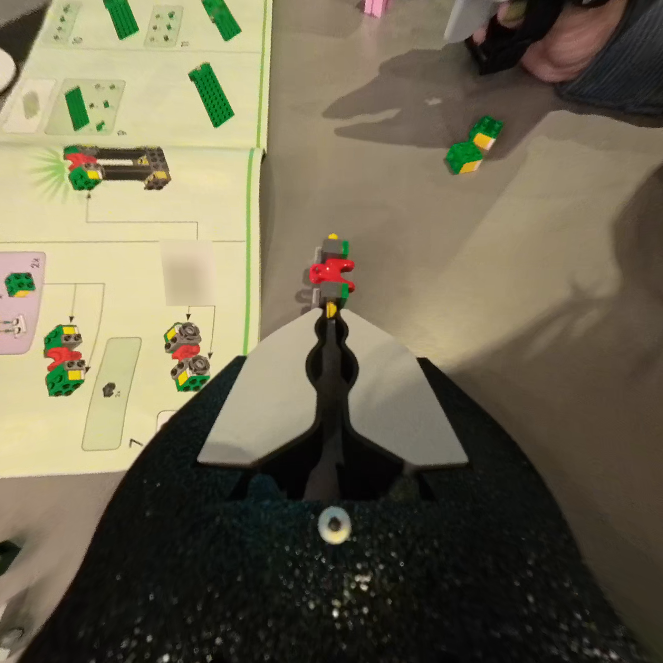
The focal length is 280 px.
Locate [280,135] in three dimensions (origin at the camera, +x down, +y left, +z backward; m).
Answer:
(-0.138, 0.036, -0.196)

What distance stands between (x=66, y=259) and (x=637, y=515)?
0.313m

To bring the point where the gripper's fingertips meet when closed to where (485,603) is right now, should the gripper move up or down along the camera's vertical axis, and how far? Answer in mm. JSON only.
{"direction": "down", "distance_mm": 49}

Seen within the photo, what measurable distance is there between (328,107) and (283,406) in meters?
0.228

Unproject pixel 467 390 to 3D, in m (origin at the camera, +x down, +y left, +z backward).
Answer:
(0.031, -0.071, -0.146)

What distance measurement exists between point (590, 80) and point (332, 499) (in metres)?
0.330

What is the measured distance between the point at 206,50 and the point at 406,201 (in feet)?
0.660

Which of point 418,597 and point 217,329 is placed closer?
point 418,597

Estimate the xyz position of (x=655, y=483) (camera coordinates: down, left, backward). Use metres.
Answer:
(0.073, -0.157, -0.135)

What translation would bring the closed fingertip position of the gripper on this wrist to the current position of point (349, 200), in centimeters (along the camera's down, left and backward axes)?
(-7.6, -1.2, -3.7)

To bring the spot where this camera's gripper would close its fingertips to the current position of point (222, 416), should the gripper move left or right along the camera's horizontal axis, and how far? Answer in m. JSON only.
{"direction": "left", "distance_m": 0.029}

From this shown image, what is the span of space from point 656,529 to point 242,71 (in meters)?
0.370

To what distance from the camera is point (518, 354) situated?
0.153 metres

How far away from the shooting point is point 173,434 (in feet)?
0.227

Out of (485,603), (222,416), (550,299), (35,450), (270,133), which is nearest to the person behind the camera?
(485,603)

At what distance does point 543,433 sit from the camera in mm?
140

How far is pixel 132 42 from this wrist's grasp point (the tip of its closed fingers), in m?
0.274

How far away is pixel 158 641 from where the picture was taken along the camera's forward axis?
0.038 meters

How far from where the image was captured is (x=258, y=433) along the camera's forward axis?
0.229 ft

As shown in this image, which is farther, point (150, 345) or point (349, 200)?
point (349, 200)

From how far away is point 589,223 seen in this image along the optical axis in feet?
0.602

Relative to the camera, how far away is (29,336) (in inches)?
5.59

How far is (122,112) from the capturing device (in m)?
0.192

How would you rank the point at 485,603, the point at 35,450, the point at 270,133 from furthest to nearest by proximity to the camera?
the point at 270,133
the point at 35,450
the point at 485,603

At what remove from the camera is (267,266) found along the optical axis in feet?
0.536

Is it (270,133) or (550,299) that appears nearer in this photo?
(550,299)
